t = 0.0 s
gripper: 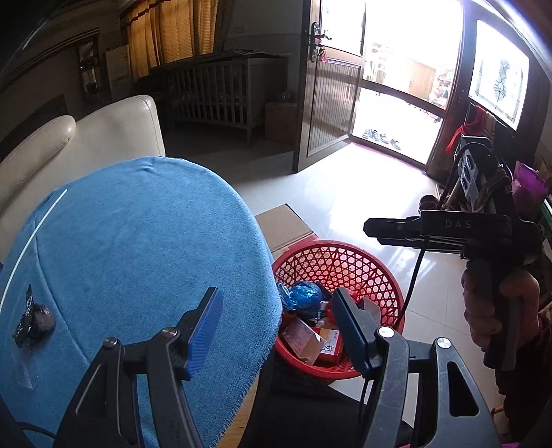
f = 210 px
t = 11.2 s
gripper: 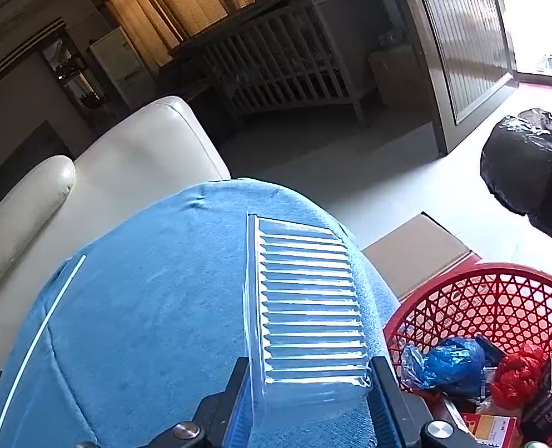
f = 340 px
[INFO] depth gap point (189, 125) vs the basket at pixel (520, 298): 0.7 meters
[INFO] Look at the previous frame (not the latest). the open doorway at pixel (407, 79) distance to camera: 1.4 meters
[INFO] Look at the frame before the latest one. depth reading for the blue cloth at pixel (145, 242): 0.3 meters
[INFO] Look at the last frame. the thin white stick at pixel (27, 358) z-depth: 0.6 meters
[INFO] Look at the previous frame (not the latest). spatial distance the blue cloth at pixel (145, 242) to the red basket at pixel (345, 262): 0.4 meters
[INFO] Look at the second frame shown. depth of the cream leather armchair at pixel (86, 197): 0.8 meters
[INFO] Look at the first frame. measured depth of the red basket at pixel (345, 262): 0.4 meters
